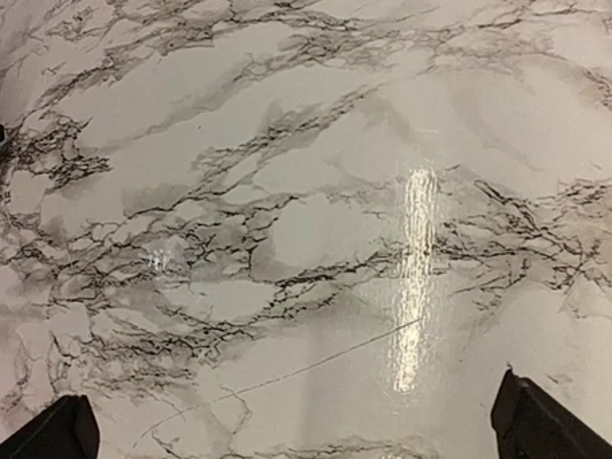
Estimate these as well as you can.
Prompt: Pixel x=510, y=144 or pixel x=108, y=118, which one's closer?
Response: pixel x=510, y=144

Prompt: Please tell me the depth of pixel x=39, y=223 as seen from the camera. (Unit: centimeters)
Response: approx. 33.3 cm

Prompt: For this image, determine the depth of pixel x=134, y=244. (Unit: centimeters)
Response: approx. 30.0 cm

